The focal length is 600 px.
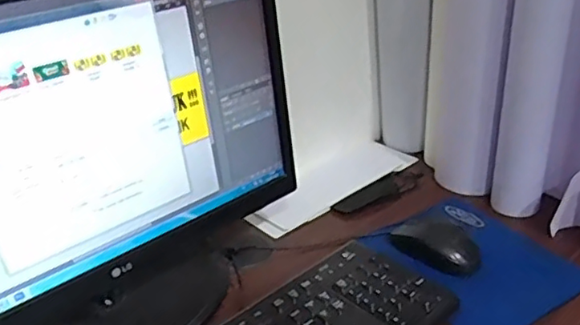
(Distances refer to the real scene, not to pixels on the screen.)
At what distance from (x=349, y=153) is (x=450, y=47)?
28.0 cm

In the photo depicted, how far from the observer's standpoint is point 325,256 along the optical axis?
0.656 meters

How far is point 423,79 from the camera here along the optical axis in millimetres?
850

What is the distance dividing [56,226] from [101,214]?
0.039 meters

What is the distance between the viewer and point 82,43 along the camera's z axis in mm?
486

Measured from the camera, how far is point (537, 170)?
759 mm

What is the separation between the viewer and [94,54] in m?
0.495

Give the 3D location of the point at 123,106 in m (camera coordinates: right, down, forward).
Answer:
(-0.142, -0.048, 0.524)

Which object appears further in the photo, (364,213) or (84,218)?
(364,213)

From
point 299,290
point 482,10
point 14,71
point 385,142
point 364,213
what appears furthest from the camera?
point 385,142

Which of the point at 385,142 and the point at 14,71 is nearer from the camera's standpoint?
the point at 14,71

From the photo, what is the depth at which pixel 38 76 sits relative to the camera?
18.43 inches

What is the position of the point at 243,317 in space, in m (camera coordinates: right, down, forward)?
(-0.045, 0.151, 0.580)

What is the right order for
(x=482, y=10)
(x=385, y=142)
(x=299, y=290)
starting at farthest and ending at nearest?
(x=385, y=142), (x=482, y=10), (x=299, y=290)

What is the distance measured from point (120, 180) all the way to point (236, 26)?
0.181 metres

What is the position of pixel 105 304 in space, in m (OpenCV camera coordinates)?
(-0.190, 0.148, 0.624)

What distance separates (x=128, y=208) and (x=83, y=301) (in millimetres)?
134

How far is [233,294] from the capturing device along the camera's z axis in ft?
2.074

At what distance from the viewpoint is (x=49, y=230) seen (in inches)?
19.92

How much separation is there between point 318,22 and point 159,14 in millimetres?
442

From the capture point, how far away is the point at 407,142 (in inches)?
36.09

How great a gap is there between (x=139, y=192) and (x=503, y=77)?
44.6 centimetres

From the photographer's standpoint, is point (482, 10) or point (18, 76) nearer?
point (18, 76)
